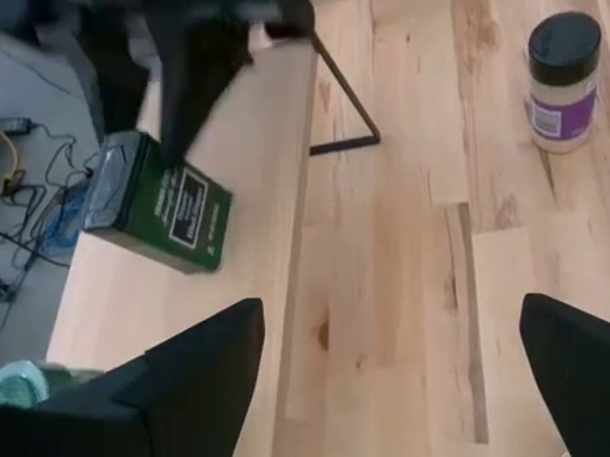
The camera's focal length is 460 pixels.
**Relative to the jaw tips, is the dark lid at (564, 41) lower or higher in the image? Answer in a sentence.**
In the image, the dark lid at (564, 41) appears higher than the jaw tips.

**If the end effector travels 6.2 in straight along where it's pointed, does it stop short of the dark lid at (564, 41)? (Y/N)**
Y.

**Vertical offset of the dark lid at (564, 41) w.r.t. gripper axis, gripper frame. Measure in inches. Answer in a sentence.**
The dark lid at (564, 41) is 3 in up.

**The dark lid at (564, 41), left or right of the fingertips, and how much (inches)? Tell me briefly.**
Roughly 5 in to the right.

